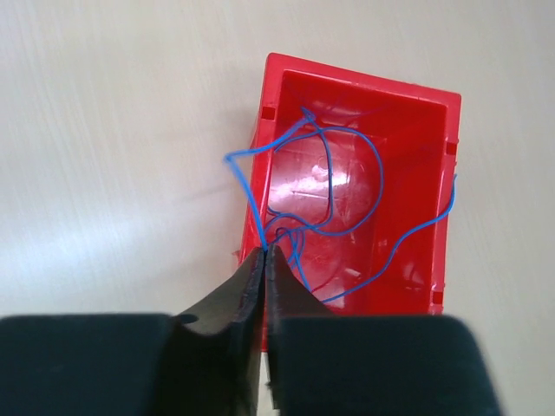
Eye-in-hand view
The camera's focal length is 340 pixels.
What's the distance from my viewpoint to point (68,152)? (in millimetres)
240 mm
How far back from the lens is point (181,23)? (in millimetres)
257 mm
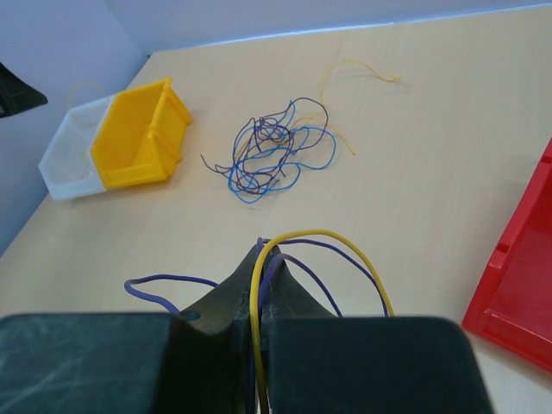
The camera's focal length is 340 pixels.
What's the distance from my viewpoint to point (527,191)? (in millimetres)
264 mm
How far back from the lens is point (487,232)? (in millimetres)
333 mm
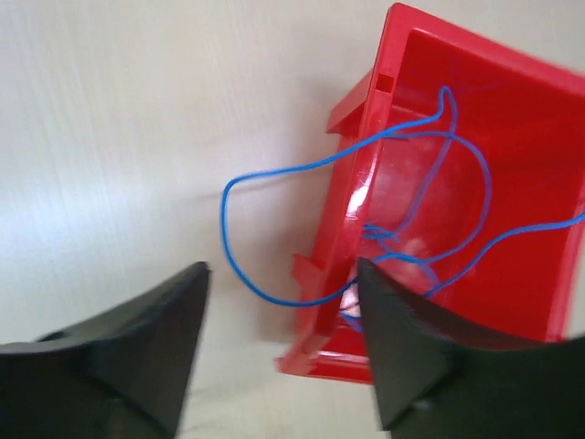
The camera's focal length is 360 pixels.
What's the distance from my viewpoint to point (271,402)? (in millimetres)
226 mm
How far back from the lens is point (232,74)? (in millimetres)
212 mm
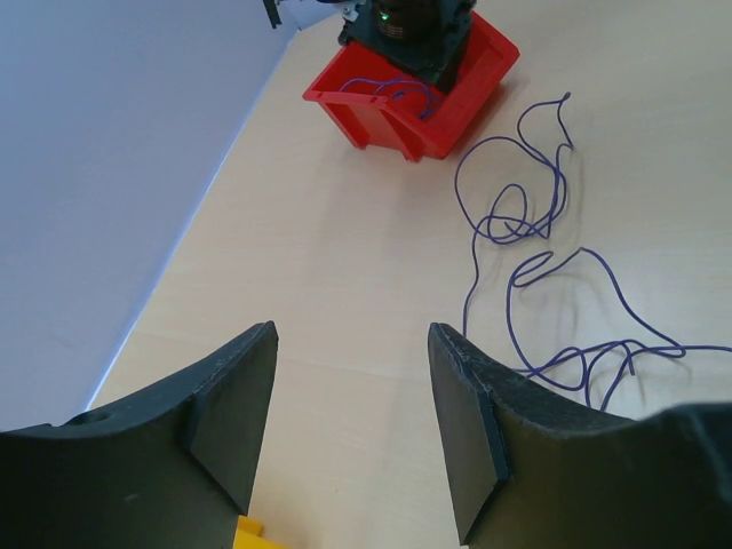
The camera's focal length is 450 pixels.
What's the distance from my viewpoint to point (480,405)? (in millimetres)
82 mm
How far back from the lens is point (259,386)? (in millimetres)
127 mm
